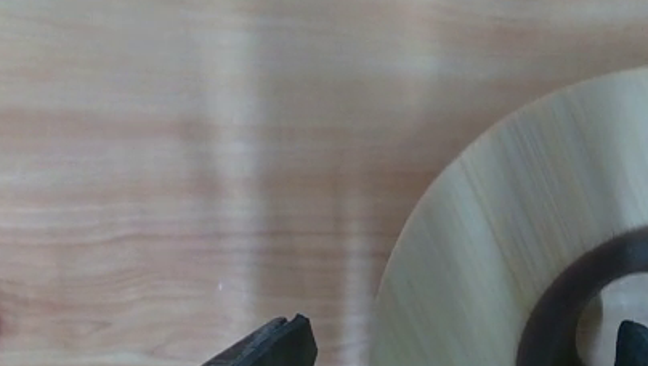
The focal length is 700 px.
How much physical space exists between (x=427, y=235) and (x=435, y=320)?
17mm

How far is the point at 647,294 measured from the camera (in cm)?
14.8

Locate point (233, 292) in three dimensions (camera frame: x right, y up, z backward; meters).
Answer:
(-0.020, -0.026, -0.166)

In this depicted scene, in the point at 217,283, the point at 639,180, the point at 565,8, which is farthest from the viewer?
the point at 217,283

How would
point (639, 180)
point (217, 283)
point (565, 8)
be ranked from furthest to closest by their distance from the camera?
point (217, 283) → point (565, 8) → point (639, 180)

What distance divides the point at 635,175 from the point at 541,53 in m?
0.038

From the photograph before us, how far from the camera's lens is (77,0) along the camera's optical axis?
16.3 centimetres

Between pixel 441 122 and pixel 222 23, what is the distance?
5.1cm

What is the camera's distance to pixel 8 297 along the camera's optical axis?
176 mm

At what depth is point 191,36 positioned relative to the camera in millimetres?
159

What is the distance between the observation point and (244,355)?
11.9cm

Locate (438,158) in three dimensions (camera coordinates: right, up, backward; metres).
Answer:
(0.026, 0.005, -0.153)

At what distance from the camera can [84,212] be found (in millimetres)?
170

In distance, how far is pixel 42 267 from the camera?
17.4 cm

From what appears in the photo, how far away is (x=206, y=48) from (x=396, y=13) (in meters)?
0.042

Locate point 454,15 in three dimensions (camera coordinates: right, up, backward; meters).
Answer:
(0.028, 0.035, -0.148)

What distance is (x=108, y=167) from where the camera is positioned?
0.548ft

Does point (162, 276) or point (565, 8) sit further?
point (162, 276)

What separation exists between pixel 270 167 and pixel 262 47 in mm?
26

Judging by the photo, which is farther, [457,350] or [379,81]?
[379,81]

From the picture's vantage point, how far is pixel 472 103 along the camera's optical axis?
0.150 meters

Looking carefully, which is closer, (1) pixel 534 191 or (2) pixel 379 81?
(1) pixel 534 191

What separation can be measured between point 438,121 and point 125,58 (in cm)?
6.8
